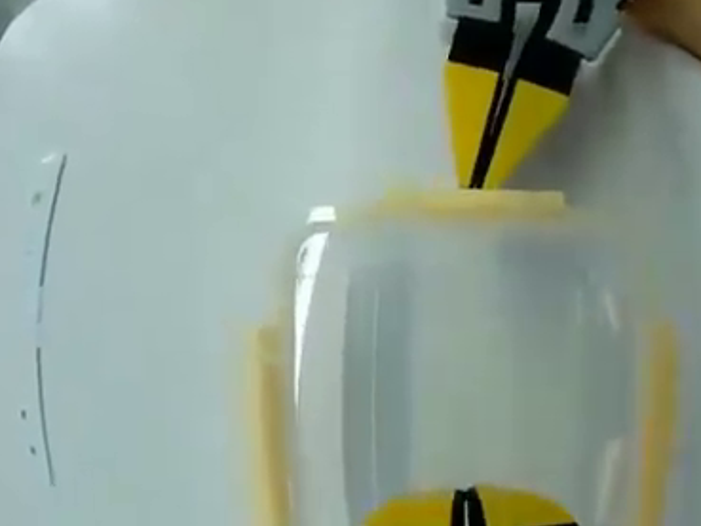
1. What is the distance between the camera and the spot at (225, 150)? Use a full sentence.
From the lens, the spot at (225, 150) is about 24.7 cm away.
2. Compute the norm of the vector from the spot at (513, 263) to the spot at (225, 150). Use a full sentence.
The distance from the spot at (513, 263) to the spot at (225, 150) is 19.0 cm.
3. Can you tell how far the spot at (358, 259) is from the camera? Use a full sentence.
In this image, the depth of the spot at (358, 259) is roughly 21.1 cm.
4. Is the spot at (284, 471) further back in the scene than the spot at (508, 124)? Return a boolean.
true
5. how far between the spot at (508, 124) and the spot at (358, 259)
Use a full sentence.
The distance from the spot at (508, 124) to the spot at (358, 259) is 10.8 cm.
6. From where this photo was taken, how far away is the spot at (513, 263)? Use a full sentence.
The camera sees the spot at (513, 263) at a depth of 19.1 cm.
